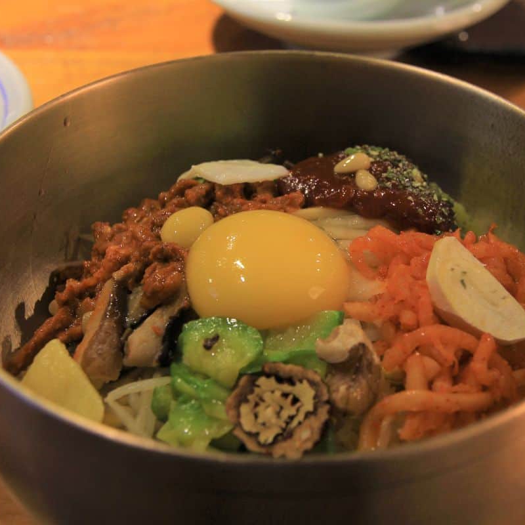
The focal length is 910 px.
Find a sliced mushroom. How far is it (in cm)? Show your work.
Pixel: (103, 336)
Opposite edges: (95, 387), (113, 279)
Span in pixels = √((113 - 95)² + (387 - 279)²) = 109 px
Physical span ≈ 2.6 cm
Distance = focal length × physical span / span in pixels = 910 × 2.6 / 109 = 21.7 cm
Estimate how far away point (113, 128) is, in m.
0.254
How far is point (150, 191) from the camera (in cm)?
27.2
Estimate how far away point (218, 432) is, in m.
0.195
